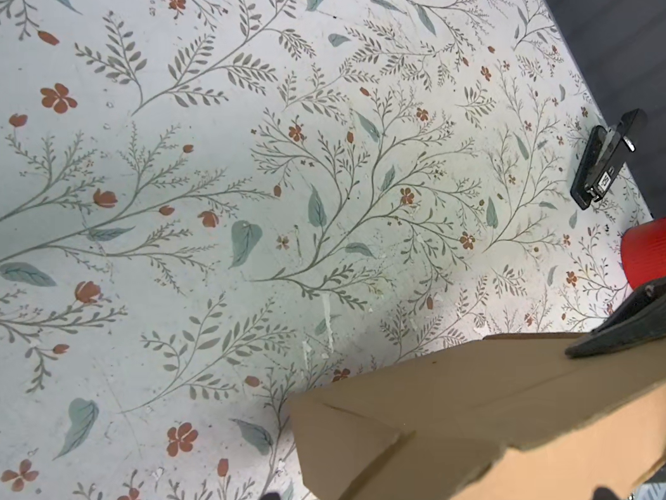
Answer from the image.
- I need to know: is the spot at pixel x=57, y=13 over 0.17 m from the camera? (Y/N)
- Y
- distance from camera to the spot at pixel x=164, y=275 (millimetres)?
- 292 mm
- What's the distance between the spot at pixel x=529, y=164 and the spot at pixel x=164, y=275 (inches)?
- 15.5 in
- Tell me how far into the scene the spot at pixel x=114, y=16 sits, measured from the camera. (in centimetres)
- 32.4 cm
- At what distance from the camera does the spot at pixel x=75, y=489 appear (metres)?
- 0.249 m
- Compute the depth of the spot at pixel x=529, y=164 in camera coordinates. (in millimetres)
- 473 mm
